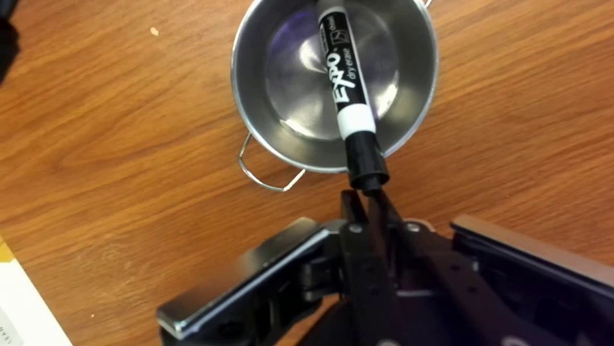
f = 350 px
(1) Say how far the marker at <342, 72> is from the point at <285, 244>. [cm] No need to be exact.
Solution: 10
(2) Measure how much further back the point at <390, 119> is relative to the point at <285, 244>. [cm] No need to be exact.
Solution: 8
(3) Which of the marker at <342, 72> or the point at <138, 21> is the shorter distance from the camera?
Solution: marker at <342, 72>
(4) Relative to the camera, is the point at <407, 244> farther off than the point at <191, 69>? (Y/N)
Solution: N
